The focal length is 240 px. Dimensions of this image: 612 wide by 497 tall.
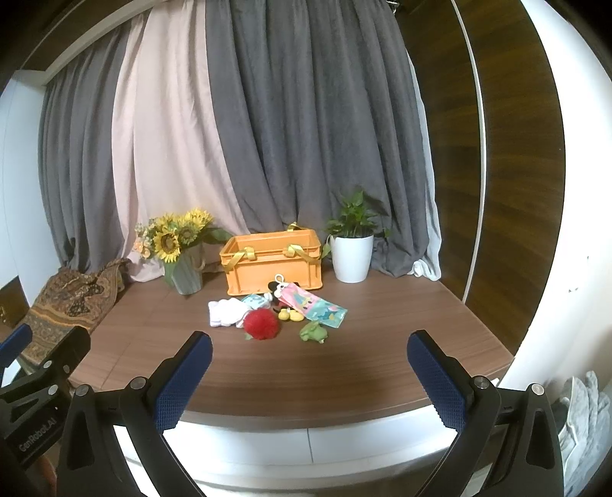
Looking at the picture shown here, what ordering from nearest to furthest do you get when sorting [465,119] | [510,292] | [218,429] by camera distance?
[218,429] < [510,292] < [465,119]

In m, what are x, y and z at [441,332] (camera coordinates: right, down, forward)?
(0.319, 0.169, 0.492)

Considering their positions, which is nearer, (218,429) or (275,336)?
(218,429)

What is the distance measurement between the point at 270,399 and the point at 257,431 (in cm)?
7.6

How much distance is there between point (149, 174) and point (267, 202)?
466 mm

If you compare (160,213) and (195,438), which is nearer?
(195,438)

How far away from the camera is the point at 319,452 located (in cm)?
39.4

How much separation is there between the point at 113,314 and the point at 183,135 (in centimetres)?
66.9

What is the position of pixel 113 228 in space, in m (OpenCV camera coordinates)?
(-0.855, -0.151, 0.753)

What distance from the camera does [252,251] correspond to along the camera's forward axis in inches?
25.09

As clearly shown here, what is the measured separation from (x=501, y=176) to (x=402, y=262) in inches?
17.04

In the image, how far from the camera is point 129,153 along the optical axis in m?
0.63

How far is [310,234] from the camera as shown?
0.79 meters

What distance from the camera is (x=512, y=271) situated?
0.37m

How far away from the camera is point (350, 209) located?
2.248ft

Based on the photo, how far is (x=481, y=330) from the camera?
1.526 feet

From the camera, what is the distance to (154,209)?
0.71 metres

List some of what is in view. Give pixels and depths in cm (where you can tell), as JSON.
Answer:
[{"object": "pink-and-teal pouch", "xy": [318, 306], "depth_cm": 59.5}, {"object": "sunflower vase", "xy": [184, 260]}, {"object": "red pompom", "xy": [261, 324], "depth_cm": 50.3}, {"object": "orange basket", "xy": [274, 262], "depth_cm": 67.0}, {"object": "green frog toy", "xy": [314, 332], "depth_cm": 49.7}, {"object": "Mickey plush", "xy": [276, 291], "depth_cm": 63.5}]
